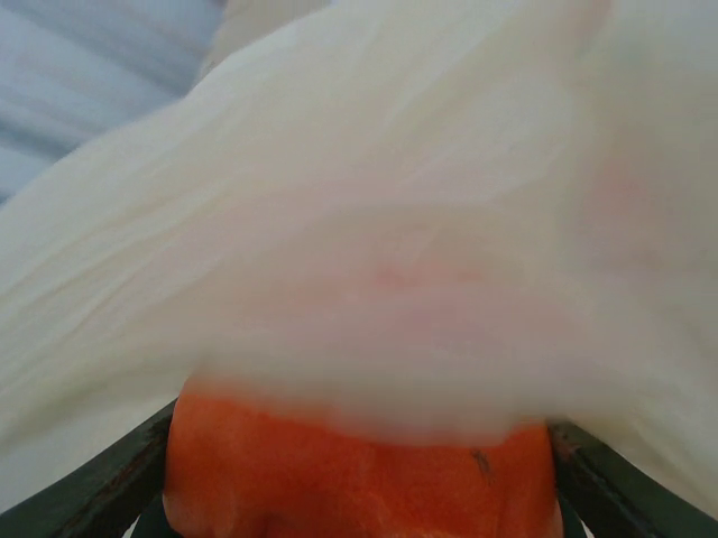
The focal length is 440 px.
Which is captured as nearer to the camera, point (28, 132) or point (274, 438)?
point (274, 438)

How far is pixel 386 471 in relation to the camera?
0.067 m

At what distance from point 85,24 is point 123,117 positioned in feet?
0.289

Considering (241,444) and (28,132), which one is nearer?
(241,444)

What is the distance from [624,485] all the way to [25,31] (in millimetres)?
524

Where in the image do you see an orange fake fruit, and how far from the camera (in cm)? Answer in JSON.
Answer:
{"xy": [359, 482], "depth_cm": 6.5}

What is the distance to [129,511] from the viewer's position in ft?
0.225

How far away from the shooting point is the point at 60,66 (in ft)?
1.360

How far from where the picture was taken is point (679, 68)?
166mm

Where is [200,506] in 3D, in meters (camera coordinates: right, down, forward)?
(-0.026, 0.040, 0.073)

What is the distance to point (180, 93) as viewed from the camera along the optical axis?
0.490m

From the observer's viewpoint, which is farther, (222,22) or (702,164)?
(222,22)

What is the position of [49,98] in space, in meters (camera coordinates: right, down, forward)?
(-0.294, -0.161, 0.420)

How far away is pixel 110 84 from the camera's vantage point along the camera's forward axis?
44.6 centimetres

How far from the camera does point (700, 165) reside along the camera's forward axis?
15.7 centimetres

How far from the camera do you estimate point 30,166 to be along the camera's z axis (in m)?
0.434

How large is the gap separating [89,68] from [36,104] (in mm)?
59
